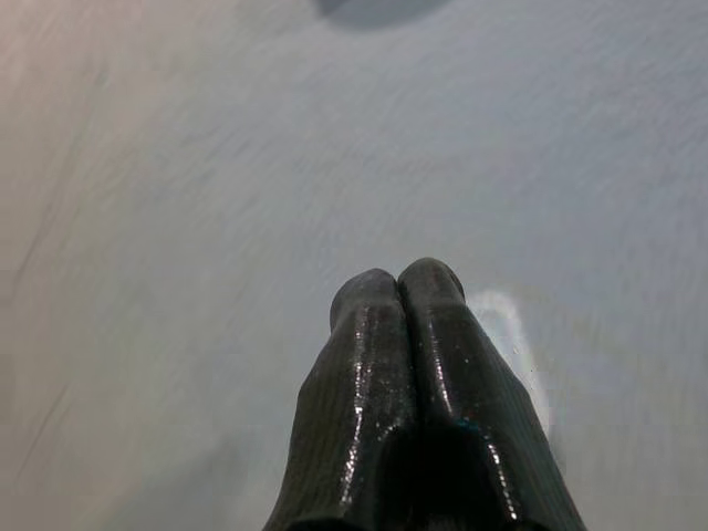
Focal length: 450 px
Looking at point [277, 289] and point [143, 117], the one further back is point [143, 117].
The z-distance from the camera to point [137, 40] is 27.5 centimetres.
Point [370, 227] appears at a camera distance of 16.2 centimetres.
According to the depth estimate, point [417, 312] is 7.4 centimetres from the camera.
